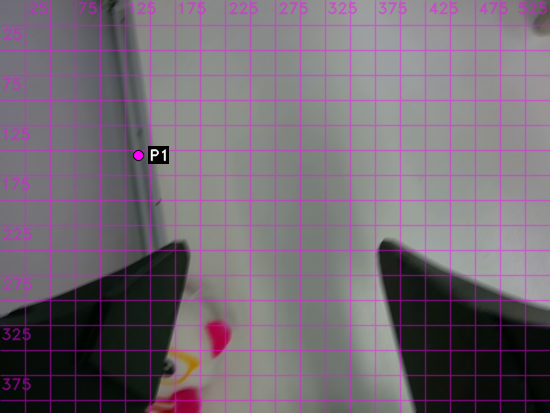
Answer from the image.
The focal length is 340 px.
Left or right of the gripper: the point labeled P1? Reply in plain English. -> Looks like left.
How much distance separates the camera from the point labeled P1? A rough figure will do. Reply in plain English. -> About 516 millimeters.
